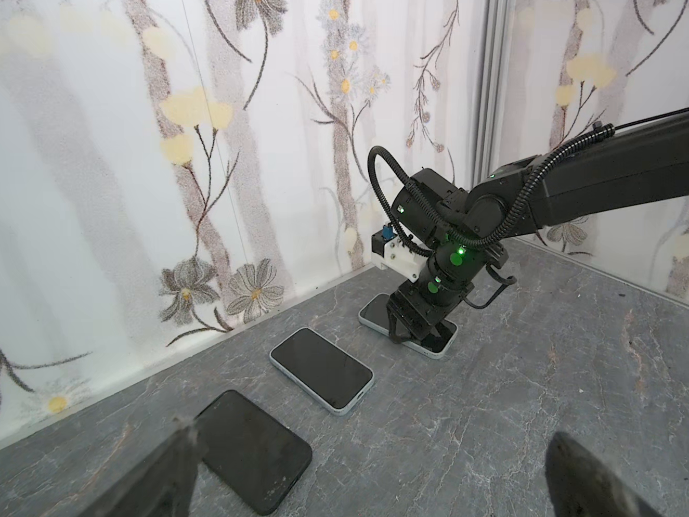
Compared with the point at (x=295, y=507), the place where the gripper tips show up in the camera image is higher.
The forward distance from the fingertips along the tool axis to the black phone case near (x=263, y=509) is 0.132 m.
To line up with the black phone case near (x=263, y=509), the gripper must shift left.
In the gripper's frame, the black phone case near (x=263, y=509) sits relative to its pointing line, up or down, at 0.275 m down.
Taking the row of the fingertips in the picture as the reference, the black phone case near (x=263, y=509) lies below it.
